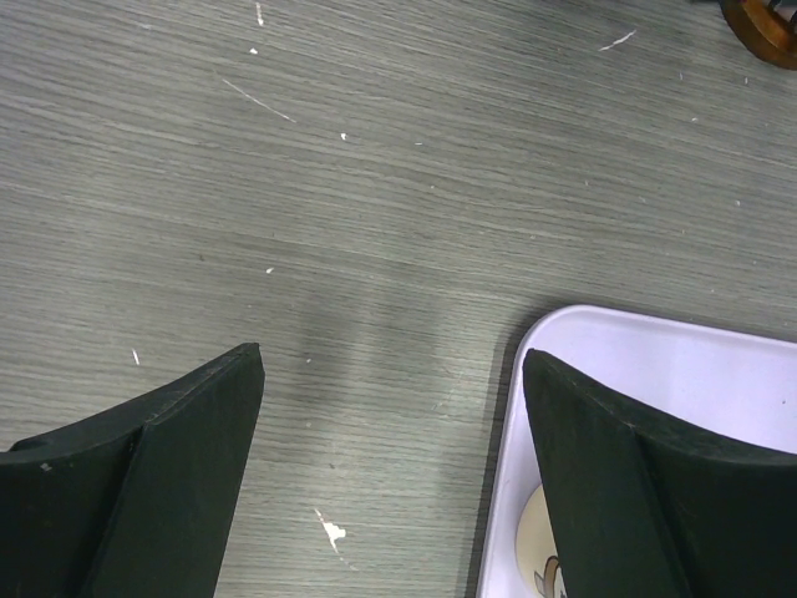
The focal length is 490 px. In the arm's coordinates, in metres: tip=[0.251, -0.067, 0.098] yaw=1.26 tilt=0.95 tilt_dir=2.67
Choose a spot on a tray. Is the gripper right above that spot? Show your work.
Tray: pixel (648, 361)
Where the gripper would land: (355, 344)
Offset right in the picture ≈ 0.155 m
Offset up in the picture ≈ -0.010 m
Picture right, in the arm's axes = (cos(yaw), sin(yaw)) = (cos(1.26), sin(1.26)) = (0.306, 0.952)
Picture up, in the arm's axes = (-sin(yaw), cos(yaw)) = (-0.952, 0.306)
Move = offset right * picture right + offset up * picture up = 0.155 * (0.306, 0.952) + (-0.010) * (-0.952, 0.306) = (0.057, 0.144) m
Target = tip + move = (0.251, -0.067) + (0.057, 0.144) = (0.308, 0.077) m
Length of the move = sqrt(0.057^2 + 0.144^2) = 0.155 m
Lined up (within 0.02 m)? 0.155 >= 0.02, so no
